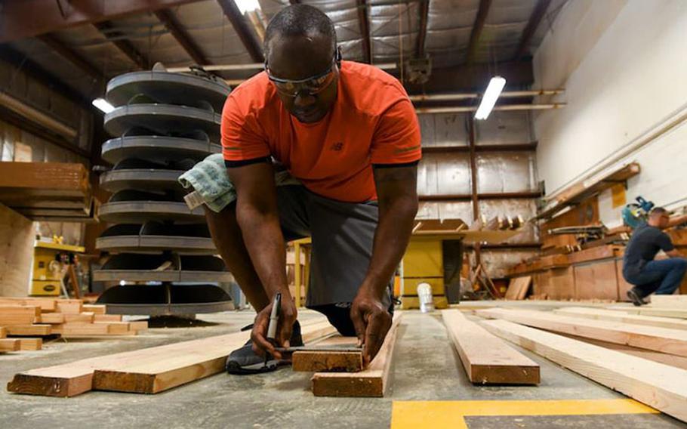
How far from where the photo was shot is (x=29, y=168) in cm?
280

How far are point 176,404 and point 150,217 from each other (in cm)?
249

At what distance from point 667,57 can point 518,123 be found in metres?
5.86

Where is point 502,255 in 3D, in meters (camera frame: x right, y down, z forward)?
(3.86, 1.00, 11.30)

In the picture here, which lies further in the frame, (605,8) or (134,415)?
(605,8)

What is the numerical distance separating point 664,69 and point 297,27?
6797 mm

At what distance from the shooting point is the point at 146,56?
10.2m

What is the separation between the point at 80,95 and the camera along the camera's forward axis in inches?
454

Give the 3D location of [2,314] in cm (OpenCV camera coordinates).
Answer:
(-147, 43, 201)

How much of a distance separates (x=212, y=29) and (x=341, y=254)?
8.47 m

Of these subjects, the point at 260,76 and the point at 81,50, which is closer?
the point at 260,76

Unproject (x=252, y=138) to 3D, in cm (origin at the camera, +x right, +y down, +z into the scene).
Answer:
(-30, -25, 153)

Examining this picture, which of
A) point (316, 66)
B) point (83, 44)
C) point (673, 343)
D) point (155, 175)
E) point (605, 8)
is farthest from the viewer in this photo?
point (83, 44)

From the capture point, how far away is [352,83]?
1480 mm

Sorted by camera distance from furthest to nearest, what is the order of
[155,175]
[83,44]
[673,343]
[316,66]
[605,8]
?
[83,44] → [605,8] → [155,175] → [673,343] → [316,66]

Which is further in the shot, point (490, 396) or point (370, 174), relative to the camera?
point (370, 174)

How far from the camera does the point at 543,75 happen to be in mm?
10766

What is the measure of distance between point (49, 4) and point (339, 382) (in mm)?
8106

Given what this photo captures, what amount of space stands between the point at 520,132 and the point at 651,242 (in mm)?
7503

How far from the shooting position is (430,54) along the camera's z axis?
34.1ft

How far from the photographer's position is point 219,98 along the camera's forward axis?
3516 millimetres

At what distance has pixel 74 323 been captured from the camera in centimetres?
235

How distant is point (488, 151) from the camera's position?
11844 millimetres
